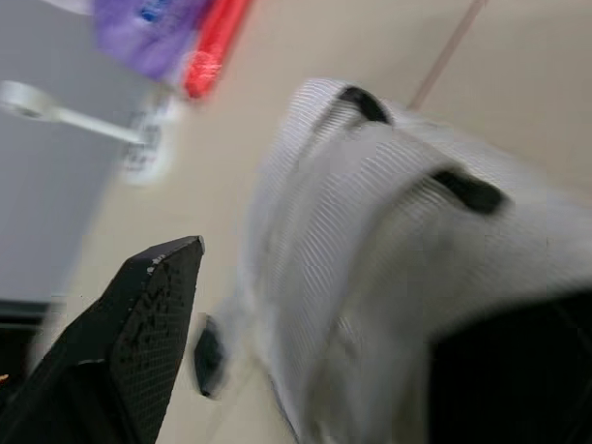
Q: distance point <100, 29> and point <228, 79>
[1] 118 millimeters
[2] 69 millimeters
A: 1
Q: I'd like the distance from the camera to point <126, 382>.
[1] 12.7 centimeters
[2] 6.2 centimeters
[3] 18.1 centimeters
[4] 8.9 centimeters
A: 2
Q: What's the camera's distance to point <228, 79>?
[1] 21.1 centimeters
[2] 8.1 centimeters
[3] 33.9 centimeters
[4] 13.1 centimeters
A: 3
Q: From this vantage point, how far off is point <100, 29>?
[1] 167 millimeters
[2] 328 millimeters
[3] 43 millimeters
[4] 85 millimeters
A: 2
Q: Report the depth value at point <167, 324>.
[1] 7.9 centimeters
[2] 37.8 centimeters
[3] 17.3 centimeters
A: 1
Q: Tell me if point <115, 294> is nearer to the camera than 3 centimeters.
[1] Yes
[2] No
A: 2
